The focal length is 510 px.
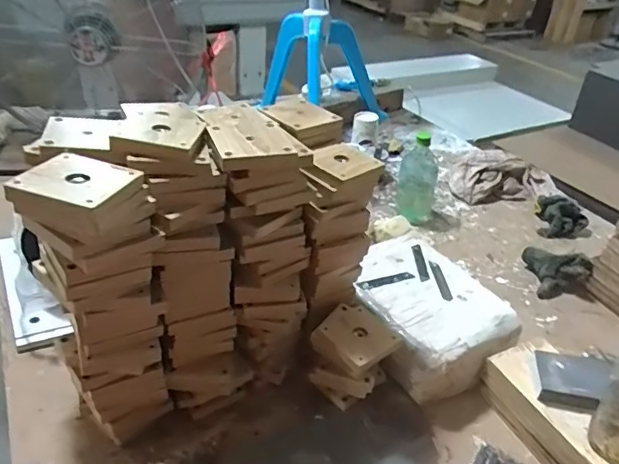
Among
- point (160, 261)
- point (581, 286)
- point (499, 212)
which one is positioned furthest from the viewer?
point (499, 212)

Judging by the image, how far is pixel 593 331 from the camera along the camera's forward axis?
0.876 meters

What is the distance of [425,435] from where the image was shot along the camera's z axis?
0.702 m

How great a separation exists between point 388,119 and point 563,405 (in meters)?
1.068

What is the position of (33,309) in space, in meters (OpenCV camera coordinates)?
(-0.406, 0.114, 0.746)

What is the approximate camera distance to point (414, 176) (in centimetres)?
107.1

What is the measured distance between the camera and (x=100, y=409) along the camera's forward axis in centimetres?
57.1

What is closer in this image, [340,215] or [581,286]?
[340,215]

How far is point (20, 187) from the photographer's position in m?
0.411

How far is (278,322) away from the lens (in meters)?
0.670

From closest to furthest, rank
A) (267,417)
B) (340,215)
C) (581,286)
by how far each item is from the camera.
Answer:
(340,215) < (267,417) < (581,286)

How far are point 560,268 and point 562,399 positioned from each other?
0.357m

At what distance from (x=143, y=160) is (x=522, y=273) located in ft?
2.633

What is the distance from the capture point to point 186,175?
515 millimetres

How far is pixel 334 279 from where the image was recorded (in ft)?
2.320

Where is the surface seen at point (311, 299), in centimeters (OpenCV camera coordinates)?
(0.3, 9.4, 71.1)

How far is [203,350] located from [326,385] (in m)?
0.184

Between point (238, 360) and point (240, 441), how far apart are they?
0.342 ft

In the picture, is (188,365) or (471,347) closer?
(188,365)

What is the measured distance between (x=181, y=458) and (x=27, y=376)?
25.9cm

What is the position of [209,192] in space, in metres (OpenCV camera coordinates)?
(-0.106, -0.041, 0.538)

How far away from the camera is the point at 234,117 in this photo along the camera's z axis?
2.045 ft

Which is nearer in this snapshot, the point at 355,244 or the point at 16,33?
the point at 355,244
